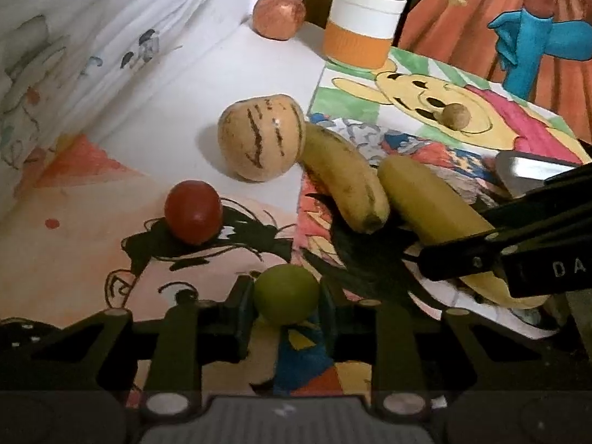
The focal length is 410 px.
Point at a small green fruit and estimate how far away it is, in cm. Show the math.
Location: (286, 292)
Edge pixels: (282, 264), (291, 325)
Span in the image = sqrt((291 - 282)**2 + (325 - 264)**2) = 62 px
Actual span ~ 2.3 cm
Distance from the camera = focal length * actual span / span in the image = 410 * 2.3 / 62 = 15.2 cm
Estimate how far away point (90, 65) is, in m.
0.18
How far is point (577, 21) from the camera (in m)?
0.61
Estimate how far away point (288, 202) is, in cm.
23.4
